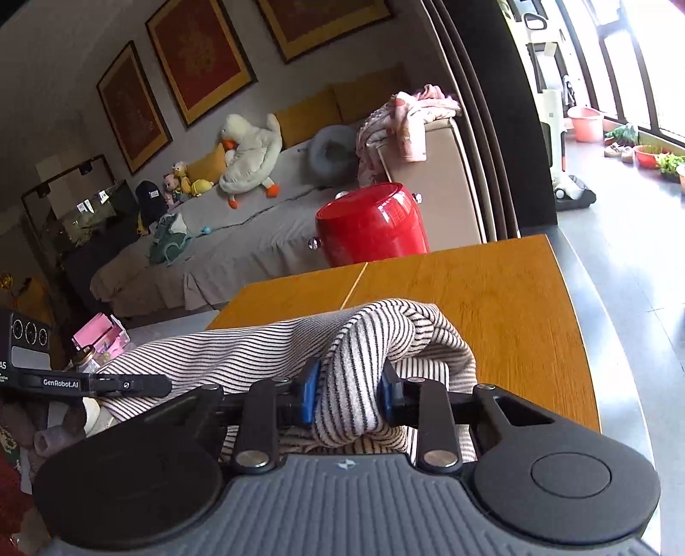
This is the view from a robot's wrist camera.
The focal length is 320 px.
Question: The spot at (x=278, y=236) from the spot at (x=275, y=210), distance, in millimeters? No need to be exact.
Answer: 370 mm.

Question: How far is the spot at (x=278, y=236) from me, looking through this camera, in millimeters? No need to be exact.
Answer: 1183 mm.

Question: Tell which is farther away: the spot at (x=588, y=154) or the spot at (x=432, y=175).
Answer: The spot at (x=588, y=154).

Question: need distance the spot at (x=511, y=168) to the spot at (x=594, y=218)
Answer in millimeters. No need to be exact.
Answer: 590 mm.

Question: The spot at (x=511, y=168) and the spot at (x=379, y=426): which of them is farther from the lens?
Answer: The spot at (x=511, y=168).

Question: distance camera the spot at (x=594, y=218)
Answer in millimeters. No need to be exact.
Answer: 1222 mm.

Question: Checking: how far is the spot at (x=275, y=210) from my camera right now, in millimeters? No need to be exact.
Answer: 1493 mm.

